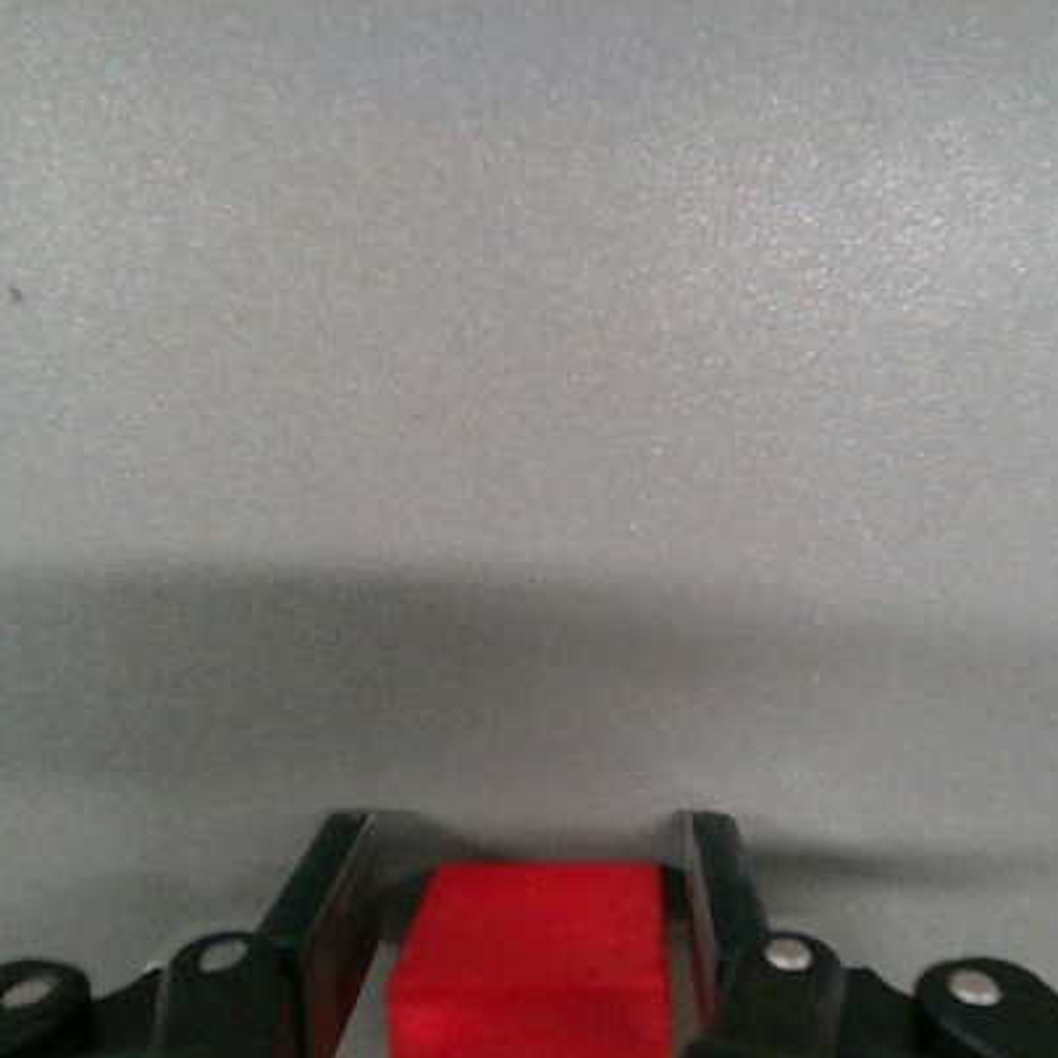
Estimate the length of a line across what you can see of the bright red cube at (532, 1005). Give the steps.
True span ≈ 3.5 cm
Endpoints: (387, 1005), (676, 1005)
Span in the image = 676 - 387 = 289 px
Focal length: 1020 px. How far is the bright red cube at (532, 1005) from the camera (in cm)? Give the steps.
Depth = focal length · true span / span in the image = 1020 · 3.5 / 289 = 12.4 cm
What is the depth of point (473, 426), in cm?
15.3
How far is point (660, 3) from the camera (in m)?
0.148
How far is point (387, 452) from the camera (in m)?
0.154
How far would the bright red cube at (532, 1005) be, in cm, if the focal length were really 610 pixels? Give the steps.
Depth = focal length · true span / span in the image = 610 · 3.5 / 289 = 7.4 cm
